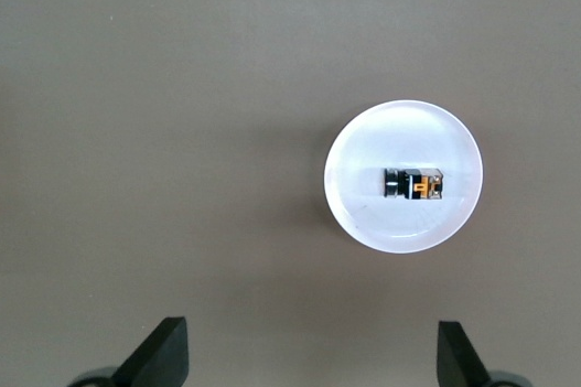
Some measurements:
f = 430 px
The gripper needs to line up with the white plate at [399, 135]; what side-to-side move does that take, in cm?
Looks like 7.9 cm to the right.
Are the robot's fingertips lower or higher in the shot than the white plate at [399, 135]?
In the shot, the robot's fingertips appear lower than the white plate at [399, 135].
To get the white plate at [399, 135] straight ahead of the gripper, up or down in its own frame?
You'd move up.
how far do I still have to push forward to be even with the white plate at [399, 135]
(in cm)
Around 34.7 cm forward.
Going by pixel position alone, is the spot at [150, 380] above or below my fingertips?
In the shot, the spot at [150, 380] is below the fingertips.
